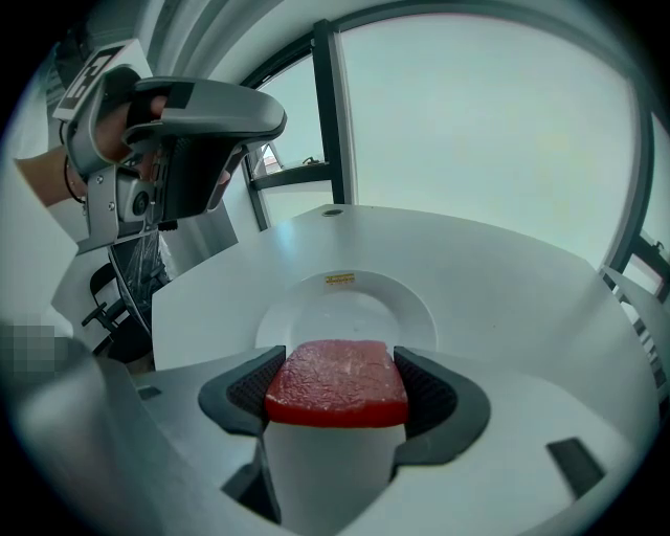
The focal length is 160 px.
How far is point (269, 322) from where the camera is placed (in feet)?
0.521

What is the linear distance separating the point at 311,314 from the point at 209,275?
0.244 meters

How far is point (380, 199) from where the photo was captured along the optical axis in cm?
83.2

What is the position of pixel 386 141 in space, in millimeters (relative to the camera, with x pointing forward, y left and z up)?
(647, -244, 608)

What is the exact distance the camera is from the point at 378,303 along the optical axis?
0.172 m

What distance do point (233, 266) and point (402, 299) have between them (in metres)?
0.301

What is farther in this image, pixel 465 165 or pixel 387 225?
pixel 465 165

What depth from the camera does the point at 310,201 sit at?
1025 millimetres

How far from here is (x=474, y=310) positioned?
0.472 ft

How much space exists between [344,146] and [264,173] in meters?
0.900

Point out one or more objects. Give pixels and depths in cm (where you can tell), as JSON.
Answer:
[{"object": "plate", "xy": [315, 307], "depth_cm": 17.6}, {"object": "table", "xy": [503, 284]}]

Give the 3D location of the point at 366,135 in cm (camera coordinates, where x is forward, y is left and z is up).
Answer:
(67.4, -15.2, 66.6)

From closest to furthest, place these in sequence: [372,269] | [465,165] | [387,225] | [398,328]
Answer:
[398,328] → [372,269] → [387,225] → [465,165]

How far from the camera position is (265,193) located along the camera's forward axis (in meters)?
1.225

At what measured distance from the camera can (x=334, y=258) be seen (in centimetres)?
26.5

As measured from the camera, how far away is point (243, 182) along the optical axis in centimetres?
114.5

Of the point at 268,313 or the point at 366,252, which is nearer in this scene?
the point at 268,313

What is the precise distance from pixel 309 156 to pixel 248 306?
1.263 m
